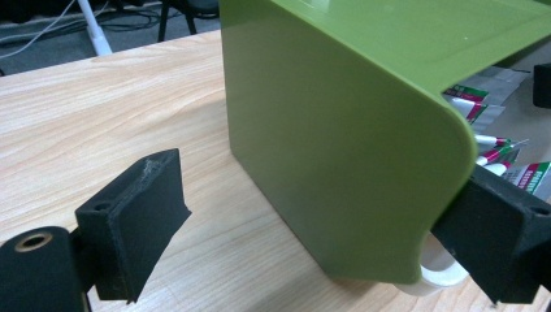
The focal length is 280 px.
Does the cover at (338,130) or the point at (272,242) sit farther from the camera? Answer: the point at (272,242)
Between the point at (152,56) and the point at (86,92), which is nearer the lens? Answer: the point at (86,92)
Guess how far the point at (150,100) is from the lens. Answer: 26.1 centimetres
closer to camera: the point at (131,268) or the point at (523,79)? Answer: the point at (131,268)
